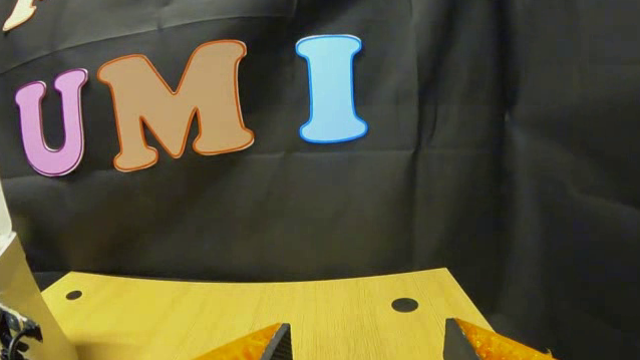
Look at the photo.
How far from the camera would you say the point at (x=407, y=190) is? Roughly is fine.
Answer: 0.81 meters
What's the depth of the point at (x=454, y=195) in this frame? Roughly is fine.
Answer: 0.82 meters
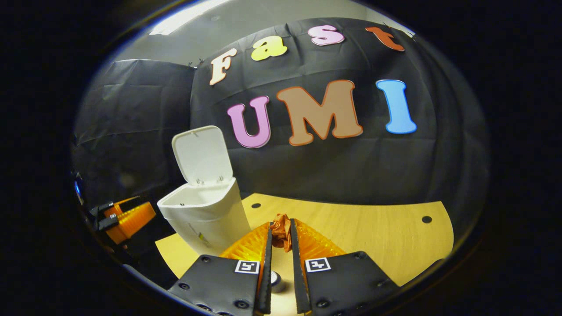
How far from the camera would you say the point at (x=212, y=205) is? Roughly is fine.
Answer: 0.24 meters
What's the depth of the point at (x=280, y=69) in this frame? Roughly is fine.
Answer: 0.59 meters
